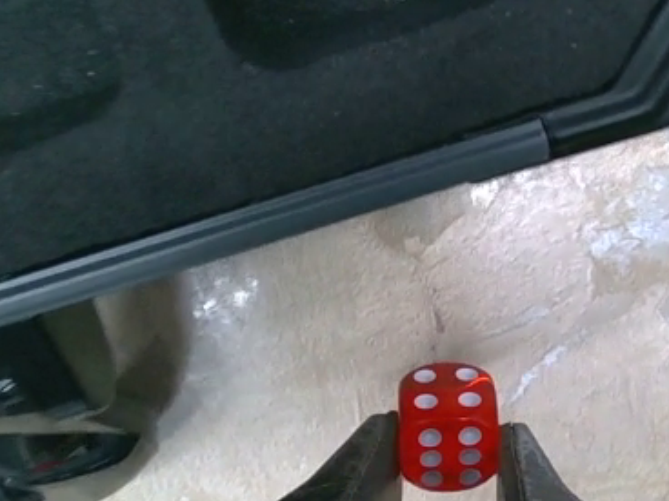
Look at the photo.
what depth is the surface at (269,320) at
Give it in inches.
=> 6.2 inches
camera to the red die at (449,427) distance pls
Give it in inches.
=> 5.3 inches
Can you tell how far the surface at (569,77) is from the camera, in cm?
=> 8.7 centimeters
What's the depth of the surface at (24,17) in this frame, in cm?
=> 10.6 centimeters
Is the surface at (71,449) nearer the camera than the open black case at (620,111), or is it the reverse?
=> the open black case at (620,111)
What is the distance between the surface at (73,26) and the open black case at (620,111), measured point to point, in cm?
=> 6.7 centimeters
